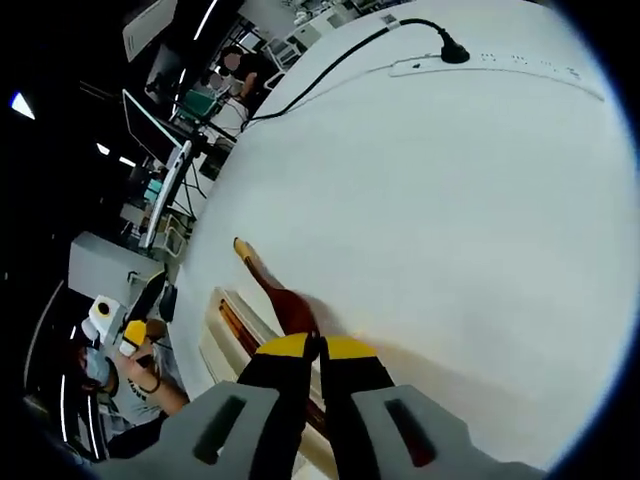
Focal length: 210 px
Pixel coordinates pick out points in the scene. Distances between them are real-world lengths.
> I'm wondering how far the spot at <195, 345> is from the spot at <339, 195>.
31.8 cm.
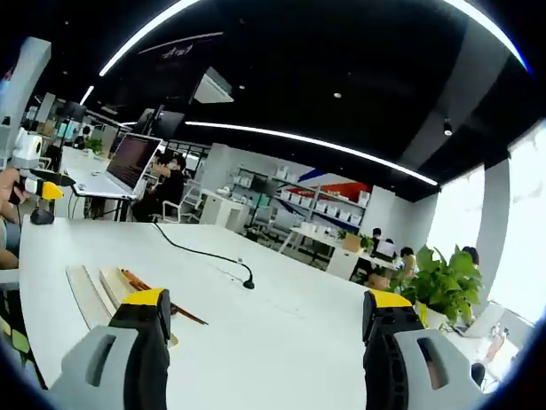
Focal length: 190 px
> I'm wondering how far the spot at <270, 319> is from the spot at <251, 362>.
17.0 cm.
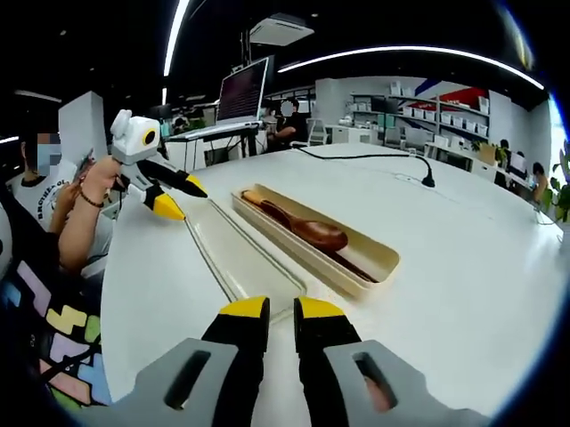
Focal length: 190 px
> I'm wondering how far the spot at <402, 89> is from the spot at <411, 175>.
494.7 cm.
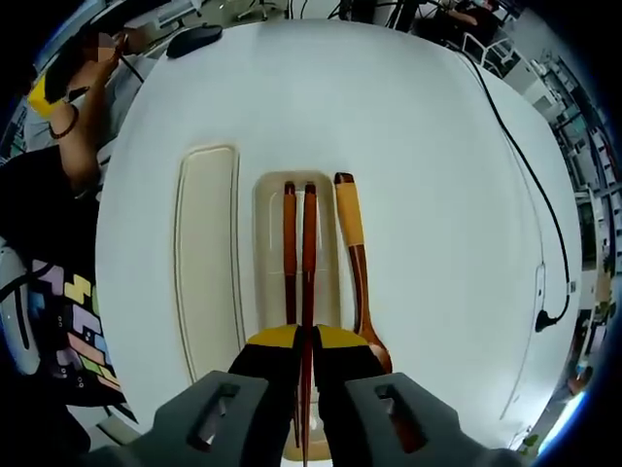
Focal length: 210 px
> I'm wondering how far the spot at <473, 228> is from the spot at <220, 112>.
27.0 cm.
